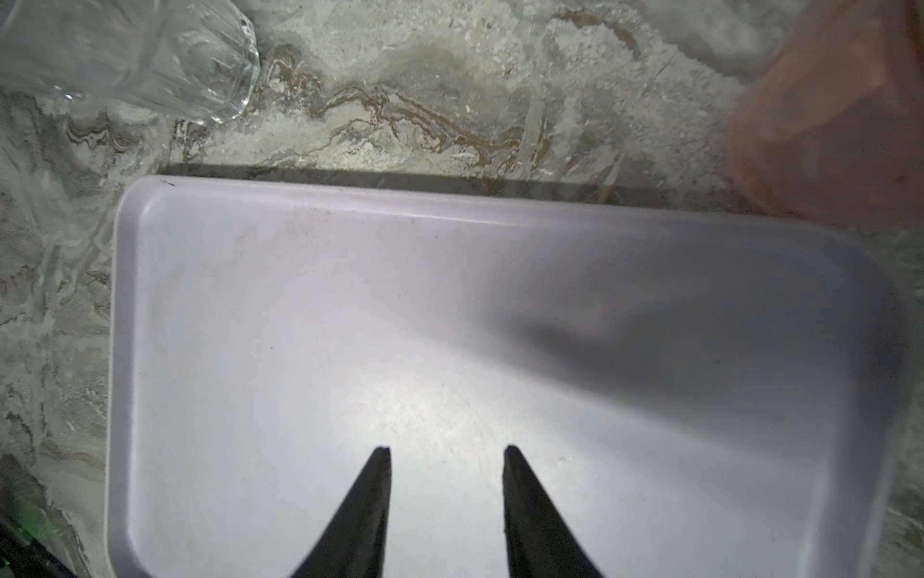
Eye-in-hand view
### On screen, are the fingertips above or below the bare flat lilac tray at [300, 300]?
Below

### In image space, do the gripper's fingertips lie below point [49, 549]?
No

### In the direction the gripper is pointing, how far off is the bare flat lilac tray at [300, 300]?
9.4 centimeters

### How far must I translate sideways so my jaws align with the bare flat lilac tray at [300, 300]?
Left by 8.4 centimeters

